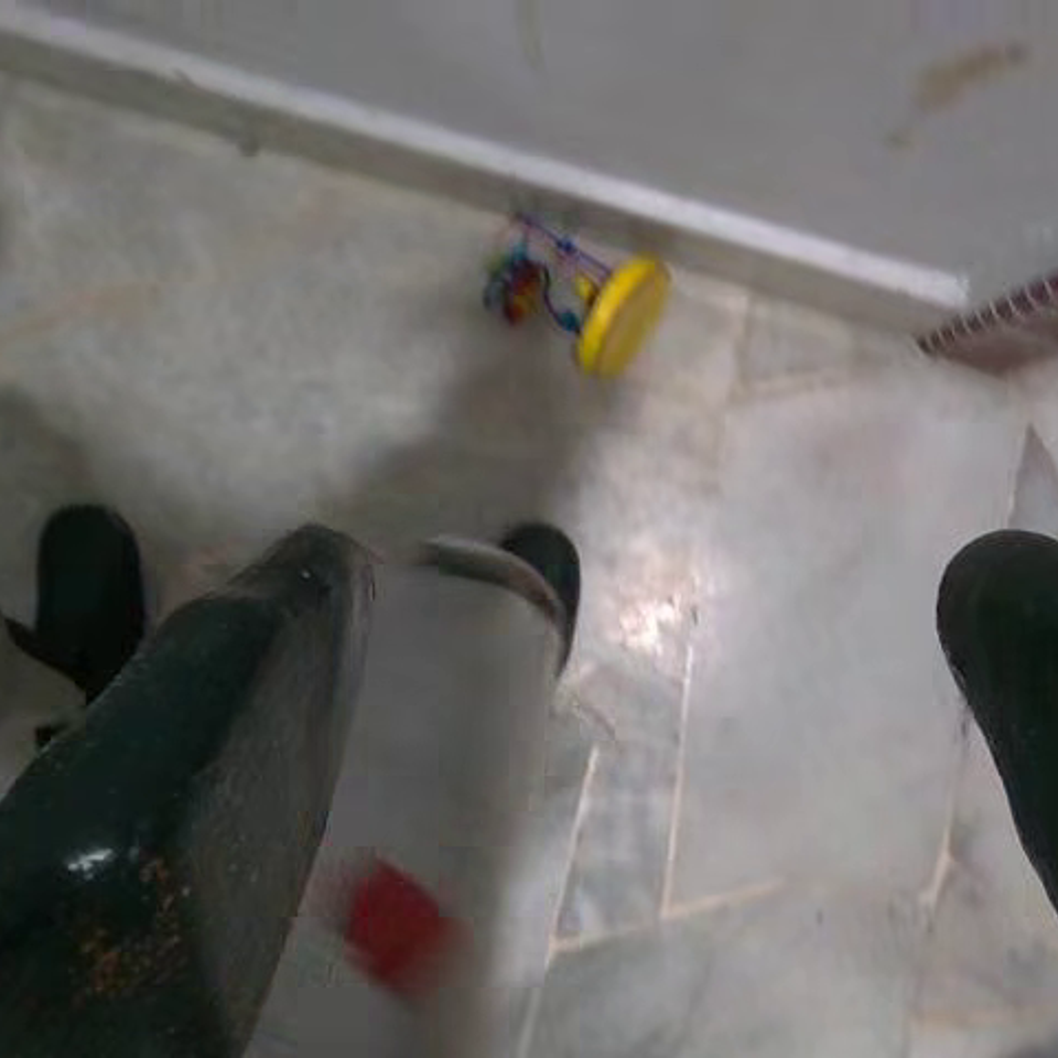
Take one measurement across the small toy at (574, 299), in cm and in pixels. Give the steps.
Physical span ≈ 12.3 cm
Edge pixels: (489, 270), (654, 327)
Span in the image = √((654 − 489)² + (327 − 270)²) = 175 px
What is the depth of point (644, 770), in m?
0.641
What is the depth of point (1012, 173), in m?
0.384
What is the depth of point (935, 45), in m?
0.316
